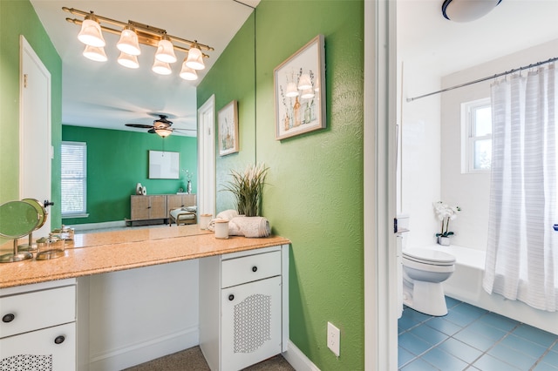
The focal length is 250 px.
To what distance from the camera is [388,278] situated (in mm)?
992

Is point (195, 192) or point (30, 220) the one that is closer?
point (30, 220)

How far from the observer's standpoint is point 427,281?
2080mm

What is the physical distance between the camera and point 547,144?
1.94 meters

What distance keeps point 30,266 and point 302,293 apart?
125 cm

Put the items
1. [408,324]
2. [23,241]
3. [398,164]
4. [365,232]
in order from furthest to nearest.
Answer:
[398,164] → [408,324] → [23,241] → [365,232]

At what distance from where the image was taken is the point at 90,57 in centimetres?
136

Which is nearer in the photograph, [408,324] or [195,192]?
[195,192]

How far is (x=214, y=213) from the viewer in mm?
1828

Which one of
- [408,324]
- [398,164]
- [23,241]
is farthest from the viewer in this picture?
[398,164]

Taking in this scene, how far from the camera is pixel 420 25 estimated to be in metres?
1.95

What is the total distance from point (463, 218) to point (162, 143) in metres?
3.19

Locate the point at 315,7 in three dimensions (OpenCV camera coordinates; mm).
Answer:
(188, -924, 1283)

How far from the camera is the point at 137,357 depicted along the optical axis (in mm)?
1476

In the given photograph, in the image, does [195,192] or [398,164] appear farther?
[398,164]

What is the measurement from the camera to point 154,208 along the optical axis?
1482 millimetres

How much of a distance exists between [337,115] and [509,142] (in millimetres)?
1979

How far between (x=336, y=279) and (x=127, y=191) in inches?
47.4

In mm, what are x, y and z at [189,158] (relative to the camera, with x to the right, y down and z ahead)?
(-577, -172, 1598)

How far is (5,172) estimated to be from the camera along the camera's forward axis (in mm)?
1188

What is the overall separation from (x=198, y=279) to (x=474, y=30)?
291 cm

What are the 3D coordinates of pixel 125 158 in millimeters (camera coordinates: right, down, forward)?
(-855, -153, 1384)

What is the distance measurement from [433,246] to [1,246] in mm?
3582
